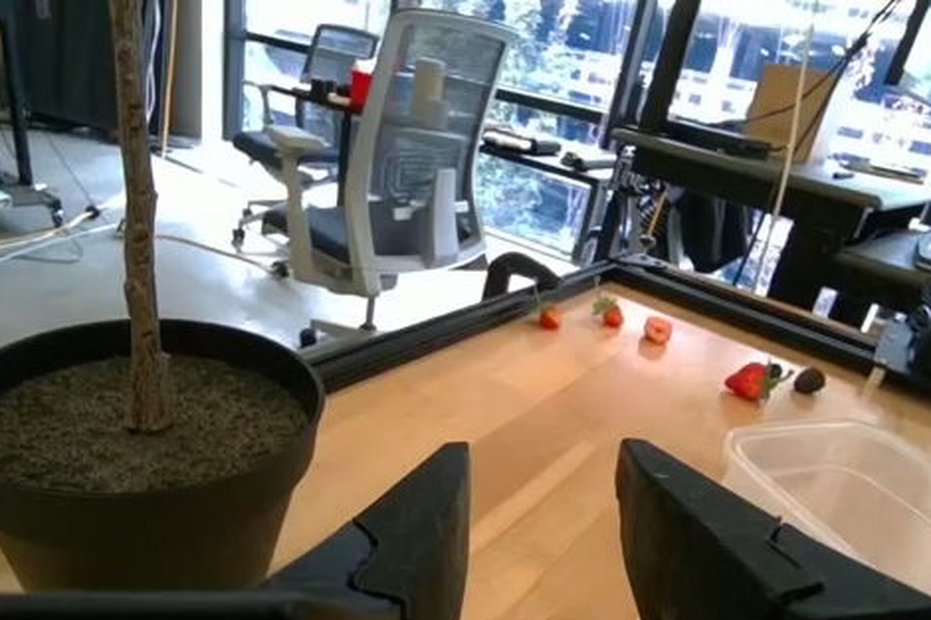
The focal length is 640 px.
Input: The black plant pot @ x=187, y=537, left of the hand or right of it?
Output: left
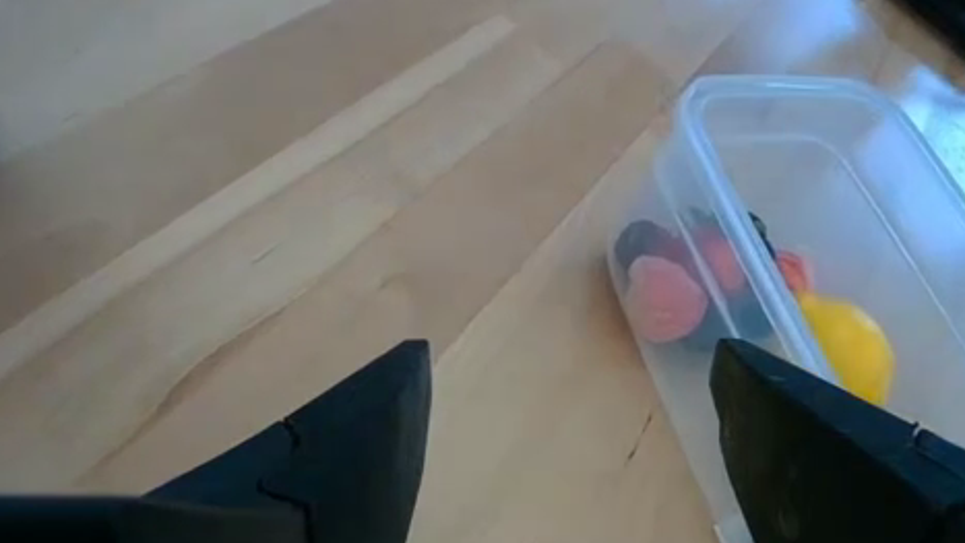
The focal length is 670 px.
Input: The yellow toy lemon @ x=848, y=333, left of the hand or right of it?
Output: right
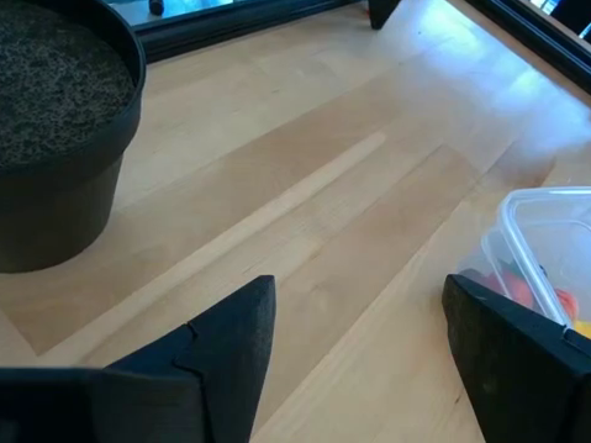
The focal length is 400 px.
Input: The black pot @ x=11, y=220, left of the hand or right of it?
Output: left
